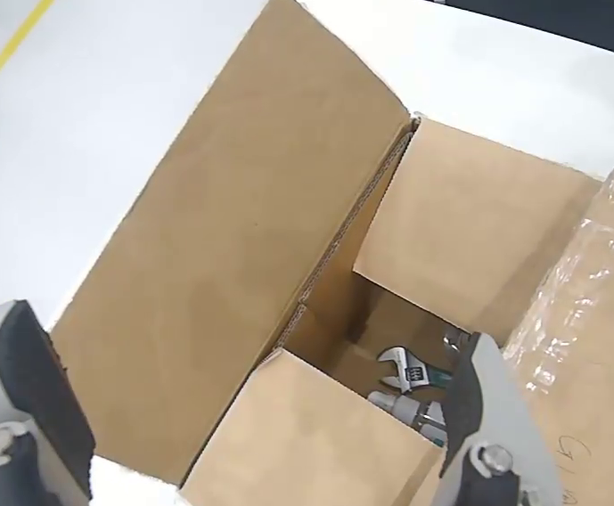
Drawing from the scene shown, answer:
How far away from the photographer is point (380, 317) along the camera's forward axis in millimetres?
429

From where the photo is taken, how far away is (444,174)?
307 millimetres

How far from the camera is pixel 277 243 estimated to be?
28.4cm

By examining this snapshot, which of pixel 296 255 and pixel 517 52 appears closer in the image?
pixel 296 255

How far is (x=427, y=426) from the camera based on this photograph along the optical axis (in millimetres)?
351

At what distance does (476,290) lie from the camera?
289 millimetres

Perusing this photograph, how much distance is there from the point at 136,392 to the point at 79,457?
165mm

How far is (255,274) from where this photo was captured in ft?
0.91

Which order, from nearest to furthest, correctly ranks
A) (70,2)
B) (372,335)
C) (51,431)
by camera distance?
(51,431), (372,335), (70,2)

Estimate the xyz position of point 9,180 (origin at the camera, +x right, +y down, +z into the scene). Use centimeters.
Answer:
(-112.4, -28.7, 152.6)

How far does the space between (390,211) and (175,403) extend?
0.20m

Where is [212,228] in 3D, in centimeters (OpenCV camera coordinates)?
(-5.8, -1.5, 26.5)

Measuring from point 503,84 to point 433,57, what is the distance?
0.09m

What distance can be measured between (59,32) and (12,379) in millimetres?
2191

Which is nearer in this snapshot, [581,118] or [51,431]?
[51,431]

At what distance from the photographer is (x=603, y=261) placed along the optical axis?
10.02 inches

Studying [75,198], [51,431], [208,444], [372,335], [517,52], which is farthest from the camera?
[75,198]

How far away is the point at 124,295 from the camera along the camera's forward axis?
24.0 centimetres

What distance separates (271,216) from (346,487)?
6.84 inches

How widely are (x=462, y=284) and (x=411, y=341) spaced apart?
138 millimetres

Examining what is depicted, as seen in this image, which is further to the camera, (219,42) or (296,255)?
(219,42)

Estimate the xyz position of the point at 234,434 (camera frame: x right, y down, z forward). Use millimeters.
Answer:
(-46, 118, 262)

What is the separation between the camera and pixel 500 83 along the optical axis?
51.0cm
